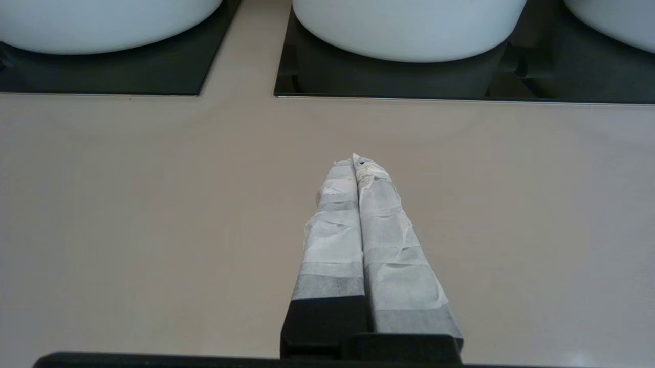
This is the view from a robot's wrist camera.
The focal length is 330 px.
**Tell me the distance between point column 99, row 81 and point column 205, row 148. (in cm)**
Straight line: 17.8 centimeters.

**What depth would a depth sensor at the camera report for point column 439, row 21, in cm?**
34.6 centimeters from the camera.

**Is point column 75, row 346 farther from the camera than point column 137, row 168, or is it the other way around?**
Point column 137, row 168, it's more distant.

